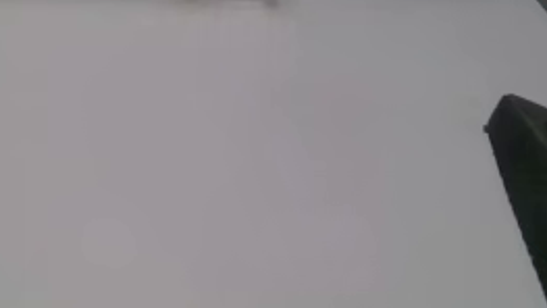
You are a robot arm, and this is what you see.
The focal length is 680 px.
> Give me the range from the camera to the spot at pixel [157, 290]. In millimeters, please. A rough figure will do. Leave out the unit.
289
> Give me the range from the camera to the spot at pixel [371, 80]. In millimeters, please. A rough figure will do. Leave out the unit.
426
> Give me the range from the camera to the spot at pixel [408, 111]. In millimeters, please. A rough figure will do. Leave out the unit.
408
